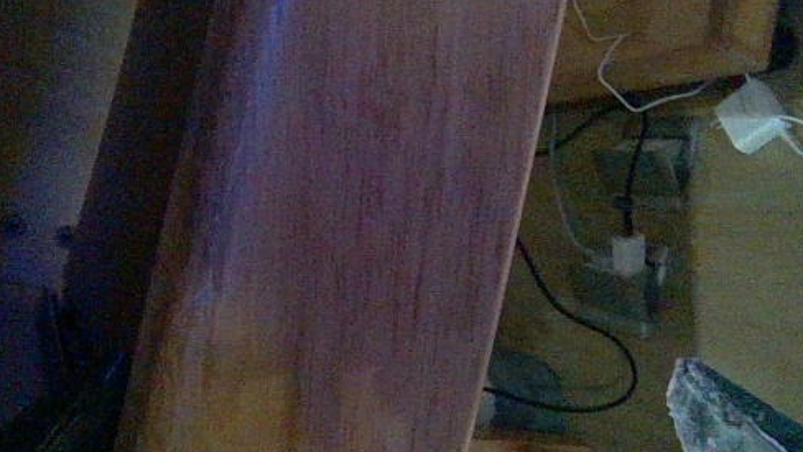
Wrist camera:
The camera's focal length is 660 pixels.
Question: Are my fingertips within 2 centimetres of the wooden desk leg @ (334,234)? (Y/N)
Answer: N

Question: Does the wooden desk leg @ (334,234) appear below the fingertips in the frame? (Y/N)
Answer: N

